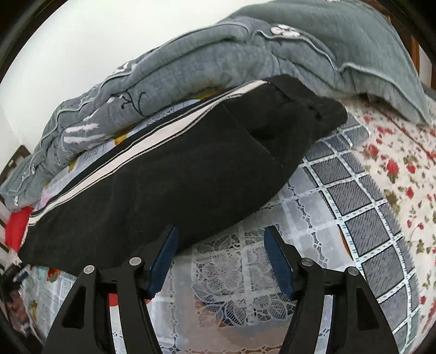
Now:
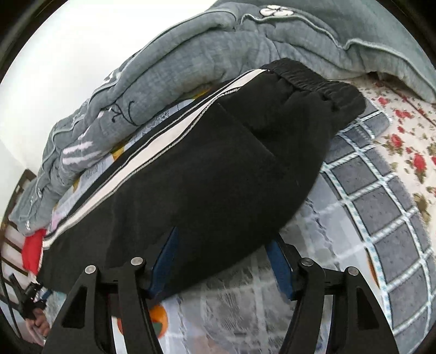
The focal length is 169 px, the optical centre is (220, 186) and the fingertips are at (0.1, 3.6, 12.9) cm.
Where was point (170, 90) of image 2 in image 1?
[180, 88]
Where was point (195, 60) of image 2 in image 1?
[207, 65]
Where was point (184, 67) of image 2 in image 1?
[196, 69]
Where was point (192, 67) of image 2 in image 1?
[203, 71]
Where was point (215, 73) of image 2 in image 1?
[221, 80]
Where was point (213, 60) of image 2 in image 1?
[222, 67]
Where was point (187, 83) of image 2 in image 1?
[196, 84]
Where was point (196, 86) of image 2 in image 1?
[202, 88]
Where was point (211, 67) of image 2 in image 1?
[219, 73]
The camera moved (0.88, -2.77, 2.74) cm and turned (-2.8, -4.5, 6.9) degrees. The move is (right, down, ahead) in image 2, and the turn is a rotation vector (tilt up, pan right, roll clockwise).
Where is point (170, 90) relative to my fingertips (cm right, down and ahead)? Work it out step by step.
Match in image 1: (180, 88)
Lens distortion: too large to triangulate
Depth by eye ≈ 26.4 cm
Right of the camera ≈ -9.2 cm
Down from the camera ≈ -17.6 cm
From the fingertips = (right, down, depth) - fingertips = (-9.2, -17.6, 26.4) - (0.1, 3.6, 12.9) = (-9.3, -21.2, 13.5) cm
Would closing now pinch that exact spot? no
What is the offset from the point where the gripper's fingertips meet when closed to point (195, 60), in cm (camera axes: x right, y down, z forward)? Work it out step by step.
Match in image 1: (207, 65)
Lens distortion: too large to triangulate
Depth by eye ≈ 22.5 cm
Right of the camera ≈ -4.2 cm
Down from the camera ≈ -21.2 cm
From the fingertips = (right, down, depth) - fingertips = (-4.2, -21.2, 22.5) - (0.1, 3.6, 12.9) = (-4.3, -24.8, 9.6) cm
Would closing now pinch that exact spot? no
